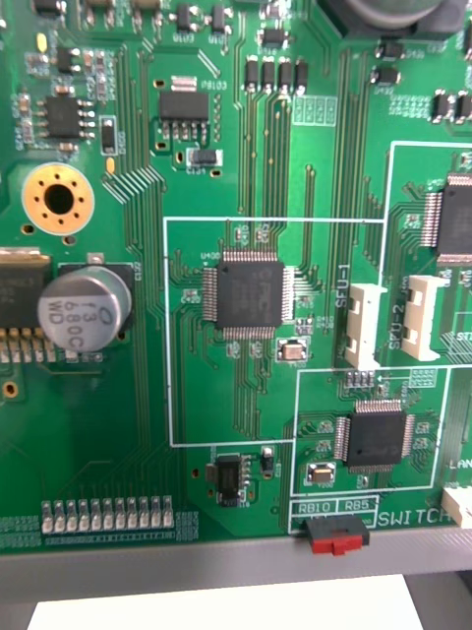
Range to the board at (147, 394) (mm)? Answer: 60
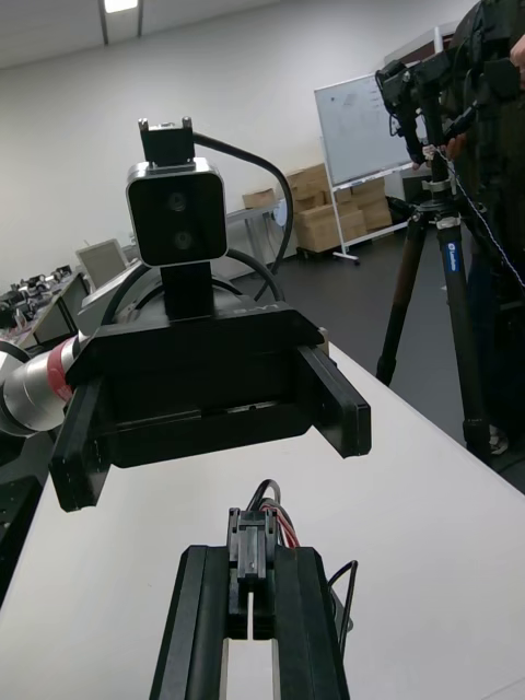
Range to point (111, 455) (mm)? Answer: 178
